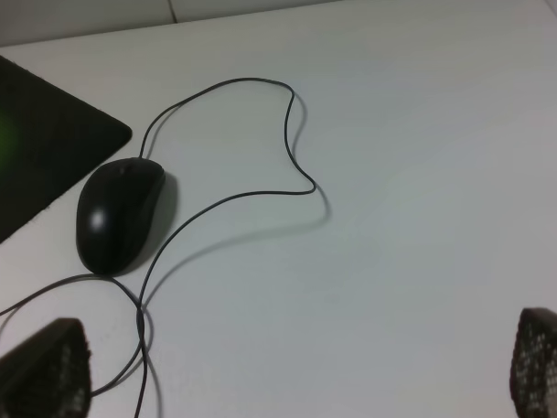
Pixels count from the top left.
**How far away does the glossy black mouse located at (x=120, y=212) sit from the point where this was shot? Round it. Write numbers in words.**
forty-four centimetres

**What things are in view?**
A black computer mouse, thin dark cable, a flat dark object with a rounded corner, a white surface and two dark gripper tips.

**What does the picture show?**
It shows a black wired mouse and its looping cable on a white surface, seen from a camera near a gripper.

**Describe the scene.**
A black computer mouse sits on the left side of a plain white surface, next to the corner of a flat dark object. A thin dark cable loops across the surface and crosses over itself near the bottom left. Dark, blurry gripper tips show at the lower left and right edges.

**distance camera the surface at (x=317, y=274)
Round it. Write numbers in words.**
forty-three centimetres

